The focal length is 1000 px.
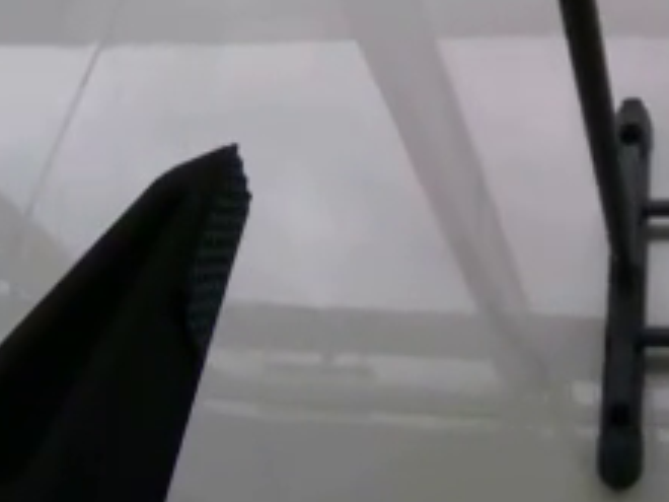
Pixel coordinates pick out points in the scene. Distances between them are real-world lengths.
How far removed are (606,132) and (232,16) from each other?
2.149 feet

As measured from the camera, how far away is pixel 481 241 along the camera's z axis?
1006 mm

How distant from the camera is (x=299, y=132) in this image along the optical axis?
1.14m

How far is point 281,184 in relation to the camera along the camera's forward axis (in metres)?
1.11

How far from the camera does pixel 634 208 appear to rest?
935 millimetres

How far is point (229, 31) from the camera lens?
124.2cm

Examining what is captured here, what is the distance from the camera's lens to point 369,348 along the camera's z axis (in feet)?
3.23

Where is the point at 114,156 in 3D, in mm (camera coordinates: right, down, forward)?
(-241, -108, 1195)

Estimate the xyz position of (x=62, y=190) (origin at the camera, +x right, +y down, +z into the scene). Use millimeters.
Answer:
(-295, -70, 1191)

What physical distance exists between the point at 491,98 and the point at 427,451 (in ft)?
1.31

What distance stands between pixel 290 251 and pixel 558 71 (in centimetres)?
35.0

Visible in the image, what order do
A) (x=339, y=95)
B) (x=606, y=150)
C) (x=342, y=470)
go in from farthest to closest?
1. (x=339, y=95)
2. (x=342, y=470)
3. (x=606, y=150)

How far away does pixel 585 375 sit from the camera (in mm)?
905

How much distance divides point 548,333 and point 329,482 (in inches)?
9.53

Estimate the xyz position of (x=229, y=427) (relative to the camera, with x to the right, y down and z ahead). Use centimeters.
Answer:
(-9.3, 16.5, 98.6)

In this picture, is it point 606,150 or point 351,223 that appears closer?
point 606,150

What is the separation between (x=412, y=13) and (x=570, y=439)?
55.4cm

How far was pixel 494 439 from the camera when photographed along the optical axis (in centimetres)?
90.2

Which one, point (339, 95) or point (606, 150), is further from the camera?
point (339, 95)

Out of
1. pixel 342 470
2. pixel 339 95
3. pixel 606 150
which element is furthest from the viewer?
pixel 339 95

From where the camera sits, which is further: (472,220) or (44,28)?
(44,28)

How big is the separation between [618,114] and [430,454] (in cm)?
38.9

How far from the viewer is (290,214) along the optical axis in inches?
42.81
